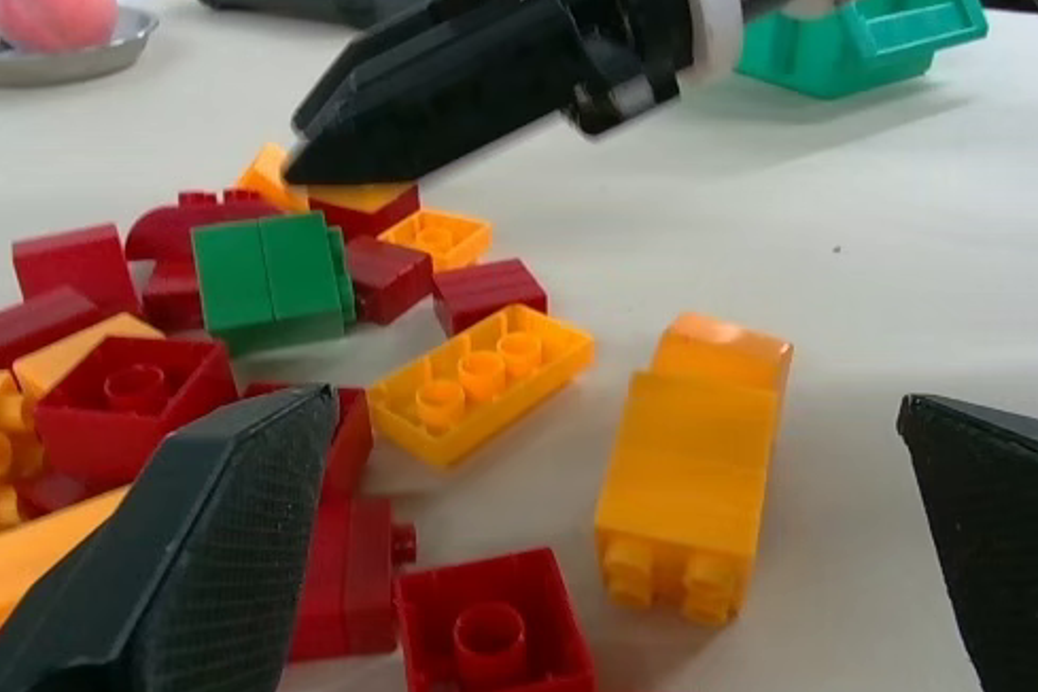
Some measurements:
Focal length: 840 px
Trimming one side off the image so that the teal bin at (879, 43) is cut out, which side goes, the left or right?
right

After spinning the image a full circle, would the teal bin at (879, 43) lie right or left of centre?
right

